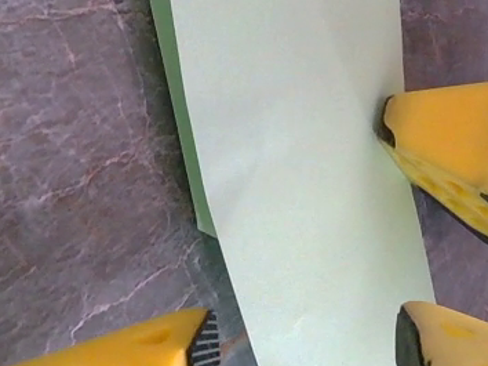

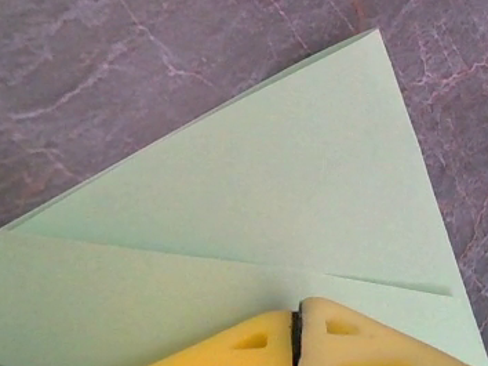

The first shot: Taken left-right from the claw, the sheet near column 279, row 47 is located 0.007 m to the left.
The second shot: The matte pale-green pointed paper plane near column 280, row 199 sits 0.094 m from the camera.
